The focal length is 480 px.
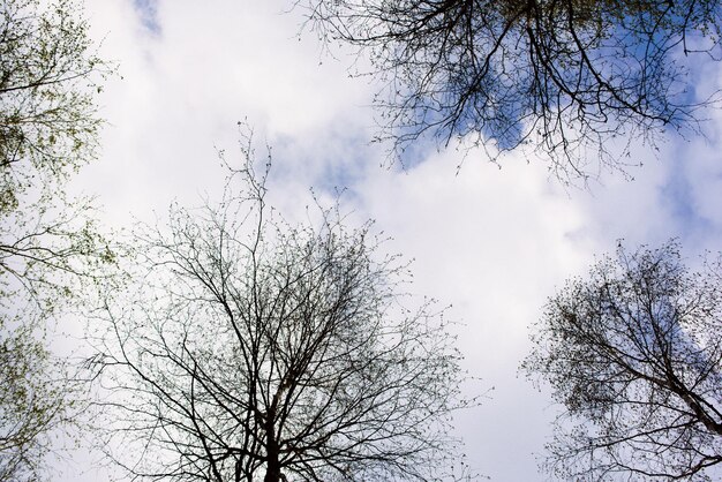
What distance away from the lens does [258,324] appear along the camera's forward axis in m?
6.08

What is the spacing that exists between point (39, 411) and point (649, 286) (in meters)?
12.3

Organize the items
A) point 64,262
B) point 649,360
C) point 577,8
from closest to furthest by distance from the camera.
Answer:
point 577,8 < point 64,262 < point 649,360

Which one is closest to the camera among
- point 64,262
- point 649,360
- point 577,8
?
point 577,8

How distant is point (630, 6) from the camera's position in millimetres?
4582

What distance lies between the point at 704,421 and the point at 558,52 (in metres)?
7.08

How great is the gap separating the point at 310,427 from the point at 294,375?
0.72 m

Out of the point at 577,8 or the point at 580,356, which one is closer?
the point at 577,8

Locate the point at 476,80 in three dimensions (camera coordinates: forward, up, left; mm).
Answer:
(4934, 1657, -1194)

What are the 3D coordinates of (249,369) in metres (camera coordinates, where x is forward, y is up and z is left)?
(5.46, -1.47, 1.27)

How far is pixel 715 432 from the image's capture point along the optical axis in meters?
7.95

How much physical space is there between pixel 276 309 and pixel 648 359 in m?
7.39

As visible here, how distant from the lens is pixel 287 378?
20.0 ft

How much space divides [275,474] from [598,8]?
598cm

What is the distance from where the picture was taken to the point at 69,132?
7.46 meters

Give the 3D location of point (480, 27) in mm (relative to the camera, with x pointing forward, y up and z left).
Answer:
(5020, 2242, -1251)

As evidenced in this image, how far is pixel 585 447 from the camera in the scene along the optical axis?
364 inches

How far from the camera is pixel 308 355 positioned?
621 centimetres

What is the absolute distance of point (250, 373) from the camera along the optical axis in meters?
5.42

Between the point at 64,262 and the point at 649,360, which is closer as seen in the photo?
the point at 64,262

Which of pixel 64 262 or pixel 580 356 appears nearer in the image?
pixel 64 262

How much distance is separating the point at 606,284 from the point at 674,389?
2533 mm

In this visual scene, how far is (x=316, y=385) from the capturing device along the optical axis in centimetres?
634
